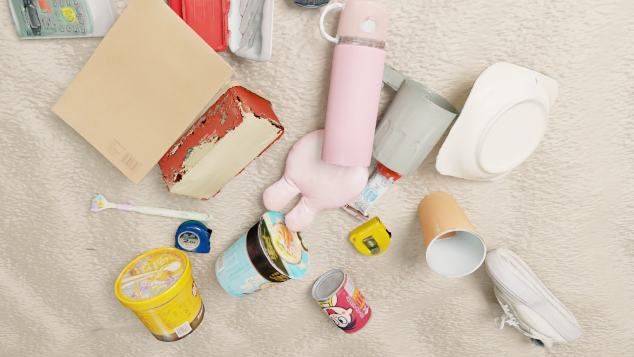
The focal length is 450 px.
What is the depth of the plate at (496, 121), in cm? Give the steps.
Endpoints: (528, 68), (470, 180)
Real size ≈ 16.4 cm
Apparent size = √((528 - 470)² + (180 - 68)²) = 126 px
Distance from the camera = focal length · real size / apparent size = 450 · 16.4 / 126 = 58.6 cm
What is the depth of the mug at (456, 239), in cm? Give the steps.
Endpoints: (421, 200), (471, 273)
Real size ≈ 12.6 cm
Apparent size = √((471 - 421)² + (273 - 200)²) = 88 px
Distance from the camera = focal length · real size / apparent size = 450 · 12.6 / 88 = 64.4 cm
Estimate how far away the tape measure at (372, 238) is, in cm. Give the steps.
Endpoints: (357, 250), (386, 227)
Real size ≈ 5.8 cm
Apparent size = √((386 - 357)² + (250 - 227)²) = 37 px
Distance from the camera = focal length · real size / apparent size = 450 · 5.8 / 37 = 70.5 cm
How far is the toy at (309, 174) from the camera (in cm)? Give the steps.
Endpoints: (323, 130), (263, 201)
Real size ≈ 13.7 cm
Apparent size = √((323 - 263)² + (201 - 130)²) = 93 px
Distance from the camera = focal length · real size / apparent size = 450 · 13.7 / 93 = 66.3 cm
